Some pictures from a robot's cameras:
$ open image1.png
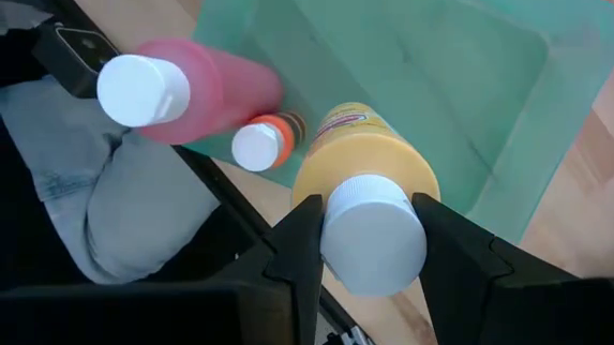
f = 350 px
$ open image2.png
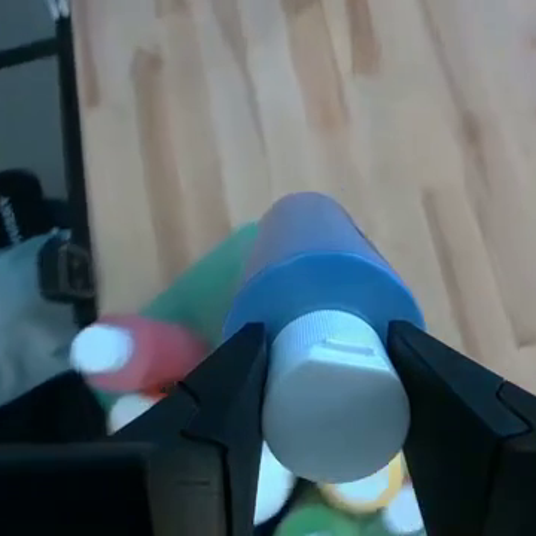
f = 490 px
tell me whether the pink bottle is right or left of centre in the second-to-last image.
left
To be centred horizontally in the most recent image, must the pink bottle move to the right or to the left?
right
